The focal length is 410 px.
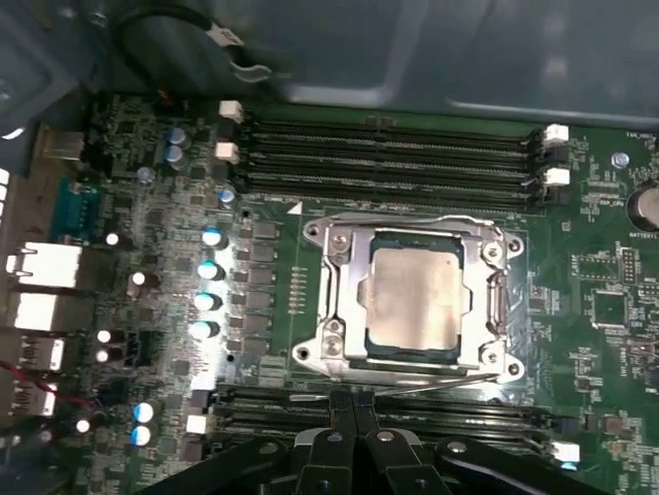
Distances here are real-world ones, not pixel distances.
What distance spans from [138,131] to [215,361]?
0.116 m

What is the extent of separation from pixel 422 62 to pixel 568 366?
14.7 cm

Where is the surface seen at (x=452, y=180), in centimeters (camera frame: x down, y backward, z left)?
(-3.3, -19.2, -5.9)

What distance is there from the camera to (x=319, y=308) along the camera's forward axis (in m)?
0.181

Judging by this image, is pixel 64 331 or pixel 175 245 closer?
pixel 64 331

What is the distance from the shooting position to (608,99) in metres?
0.181

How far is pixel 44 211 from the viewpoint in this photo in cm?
17.2

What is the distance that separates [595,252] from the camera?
19.0 cm

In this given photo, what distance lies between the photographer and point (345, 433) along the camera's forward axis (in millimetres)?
113

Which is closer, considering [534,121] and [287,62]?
[287,62]

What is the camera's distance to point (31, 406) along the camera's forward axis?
0.163m

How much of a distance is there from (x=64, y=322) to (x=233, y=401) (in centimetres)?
7.5

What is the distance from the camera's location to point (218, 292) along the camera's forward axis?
185 millimetres

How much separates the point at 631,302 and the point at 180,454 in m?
0.214

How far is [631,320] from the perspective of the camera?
7.31 inches

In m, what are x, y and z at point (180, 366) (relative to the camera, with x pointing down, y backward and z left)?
(0.051, -0.180, 0.065)

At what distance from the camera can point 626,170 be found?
196 mm

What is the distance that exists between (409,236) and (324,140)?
0.060m

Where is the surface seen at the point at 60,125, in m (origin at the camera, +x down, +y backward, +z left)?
(-0.055, -0.175, 0.115)

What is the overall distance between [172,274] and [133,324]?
0.028 metres
